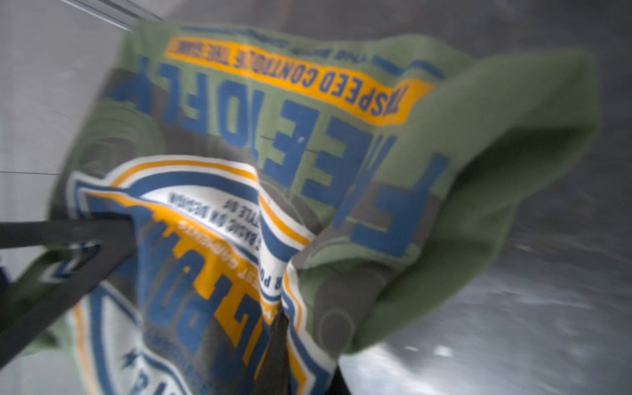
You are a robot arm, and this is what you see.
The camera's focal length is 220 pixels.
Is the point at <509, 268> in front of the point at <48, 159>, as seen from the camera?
Yes
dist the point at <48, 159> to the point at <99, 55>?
About 19.4 centimetres.
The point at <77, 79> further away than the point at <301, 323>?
Yes
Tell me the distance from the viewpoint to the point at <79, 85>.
I'd say 39.1 centimetres.
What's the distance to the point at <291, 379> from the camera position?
Depth: 6.2 centimetres.
